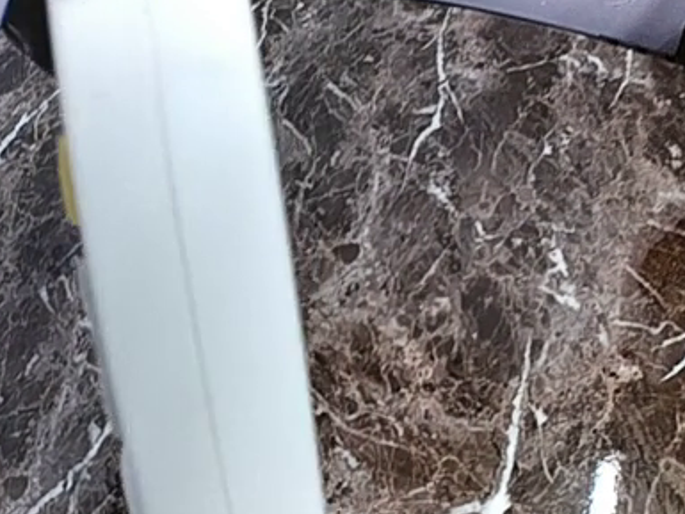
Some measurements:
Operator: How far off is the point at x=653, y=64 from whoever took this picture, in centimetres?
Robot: 48.5 centimetres
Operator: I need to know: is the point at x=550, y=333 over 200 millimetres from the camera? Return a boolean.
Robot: true
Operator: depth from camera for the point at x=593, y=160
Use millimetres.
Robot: 421 millimetres
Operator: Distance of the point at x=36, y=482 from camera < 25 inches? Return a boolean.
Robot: true
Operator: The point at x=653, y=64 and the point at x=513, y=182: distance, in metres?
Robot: 0.215 metres
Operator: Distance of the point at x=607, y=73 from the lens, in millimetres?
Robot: 477 millimetres
